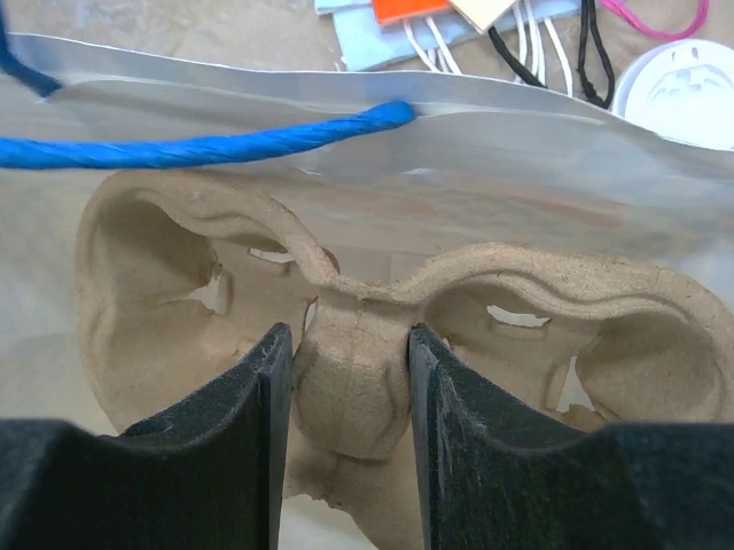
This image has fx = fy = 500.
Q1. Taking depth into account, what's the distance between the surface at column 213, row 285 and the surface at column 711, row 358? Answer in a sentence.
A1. The direct distance between the surface at column 213, row 285 and the surface at column 711, row 358 works out to 16.6 centimetres.

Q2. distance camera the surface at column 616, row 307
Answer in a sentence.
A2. The surface at column 616, row 307 lies at roughly 12.7 centimetres from the camera.

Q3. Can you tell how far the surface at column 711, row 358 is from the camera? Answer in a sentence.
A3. From the viewpoint of this photo, the surface at column 711, row 358 is 13.0 centimetres away.

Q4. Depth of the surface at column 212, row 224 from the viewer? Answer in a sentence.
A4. In this image, the depth of the surface at column 212, row 224 is roughly 14.5 centimetres.

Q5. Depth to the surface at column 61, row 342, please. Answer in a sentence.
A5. The distance between the lens and the surface at column 61, row 342 is 36.8 centimetres.

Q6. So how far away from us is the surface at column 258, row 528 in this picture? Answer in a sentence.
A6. The camera's distance to the surface at column 258, row 528 comes out to 8.7 centimetres.

